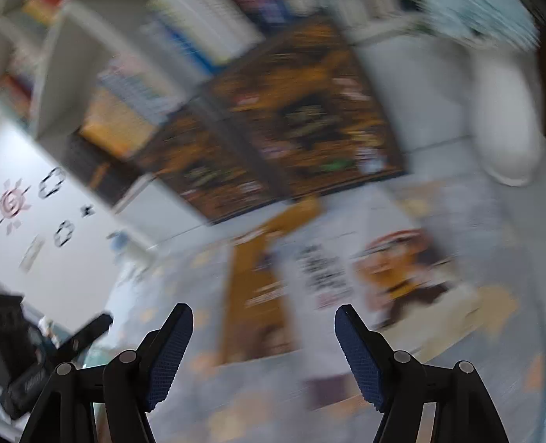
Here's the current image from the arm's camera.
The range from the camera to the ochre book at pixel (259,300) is 0.291 meters.
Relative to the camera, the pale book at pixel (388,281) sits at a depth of 0.206 meters.
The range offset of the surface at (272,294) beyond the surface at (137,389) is 0.233 meters.
